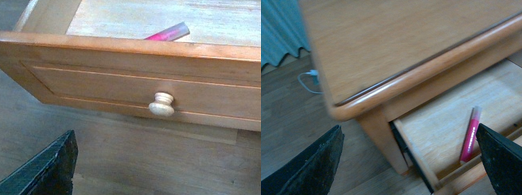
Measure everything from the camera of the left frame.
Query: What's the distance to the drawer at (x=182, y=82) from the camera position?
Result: The drawer at (x=182, y=82) sits about 27.9 centimetres away.
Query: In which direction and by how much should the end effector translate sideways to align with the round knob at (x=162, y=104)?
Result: 2.0 centimetres left to line up with the round knob at (x=162, y=104).
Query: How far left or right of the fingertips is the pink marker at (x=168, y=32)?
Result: Close to 1.6 centimetres left.
